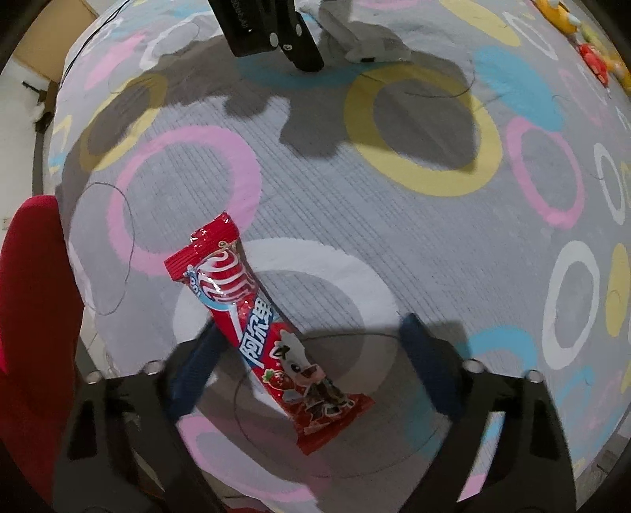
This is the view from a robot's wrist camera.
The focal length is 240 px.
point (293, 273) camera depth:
11.6 cm
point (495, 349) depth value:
10.9 cm
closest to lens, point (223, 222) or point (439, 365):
Point (439, 365)
